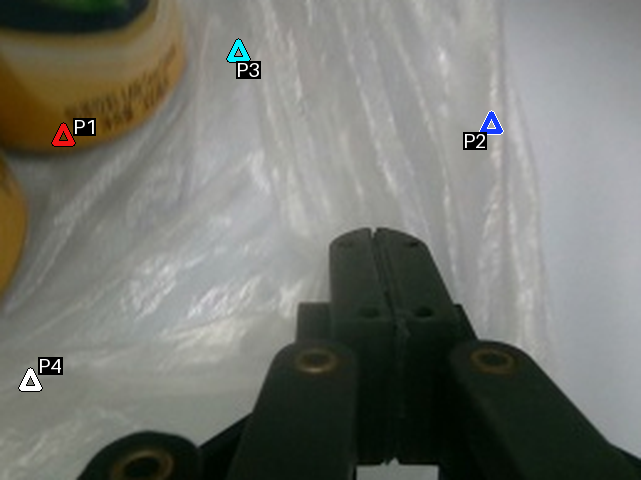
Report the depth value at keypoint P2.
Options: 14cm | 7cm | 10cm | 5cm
14cm
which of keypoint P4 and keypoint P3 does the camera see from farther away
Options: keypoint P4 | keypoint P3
keypoint P3
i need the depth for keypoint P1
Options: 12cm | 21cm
12cm
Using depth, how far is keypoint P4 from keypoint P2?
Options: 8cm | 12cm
12cm
